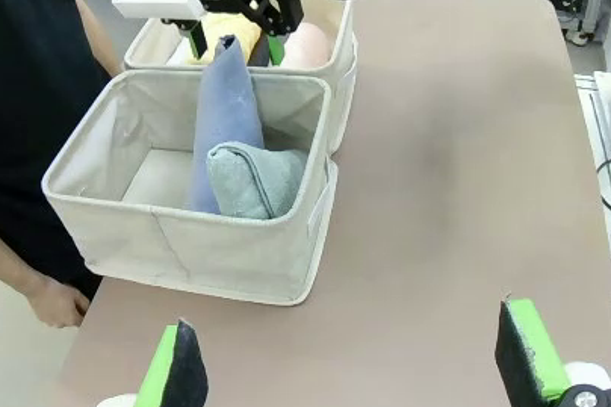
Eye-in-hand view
The pale mint-green towel located at x=254, y=182 — how wide is it in reality? Tell me briefly.
6.6 cm or so.

